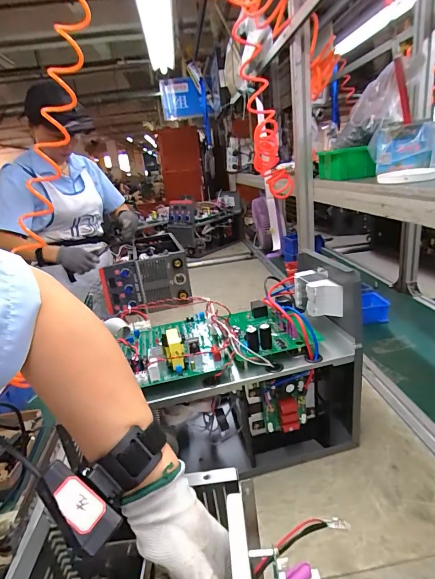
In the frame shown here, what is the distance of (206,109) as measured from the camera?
6.336ft

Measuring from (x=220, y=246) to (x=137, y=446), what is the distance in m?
1.73

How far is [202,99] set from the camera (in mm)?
1862

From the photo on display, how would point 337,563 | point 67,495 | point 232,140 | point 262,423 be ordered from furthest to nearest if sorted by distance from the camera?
point 232,140 > point 262,423 > point 337,563 > point 67,495

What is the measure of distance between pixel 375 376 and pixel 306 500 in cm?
33.6

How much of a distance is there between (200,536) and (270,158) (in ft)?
3.30

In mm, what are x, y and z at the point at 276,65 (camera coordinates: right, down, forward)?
(321, -1223, 1860)

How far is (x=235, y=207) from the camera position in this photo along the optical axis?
79.19 inches

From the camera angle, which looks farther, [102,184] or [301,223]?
[102,184]

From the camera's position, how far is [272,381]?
1.654 ft

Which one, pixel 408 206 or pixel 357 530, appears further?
pixel 408 206

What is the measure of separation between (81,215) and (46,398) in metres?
1.16

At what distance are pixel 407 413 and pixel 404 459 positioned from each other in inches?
4.24

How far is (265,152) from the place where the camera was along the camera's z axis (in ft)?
3.50

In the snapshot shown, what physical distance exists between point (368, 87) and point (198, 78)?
1131 millimetres

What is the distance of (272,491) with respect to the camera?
52.3 centimetres

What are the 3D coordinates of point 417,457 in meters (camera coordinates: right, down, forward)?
(0.321, 0.269, 0.546)

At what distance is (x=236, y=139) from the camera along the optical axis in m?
2.17

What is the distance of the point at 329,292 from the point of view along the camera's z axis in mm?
544

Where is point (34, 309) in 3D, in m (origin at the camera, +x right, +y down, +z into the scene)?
(-0.142, 0.016, 0.264)

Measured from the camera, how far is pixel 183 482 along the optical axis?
0.28 metres

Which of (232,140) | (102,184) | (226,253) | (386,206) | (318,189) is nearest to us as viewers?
(386,206)

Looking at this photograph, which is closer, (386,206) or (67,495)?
(67,495)
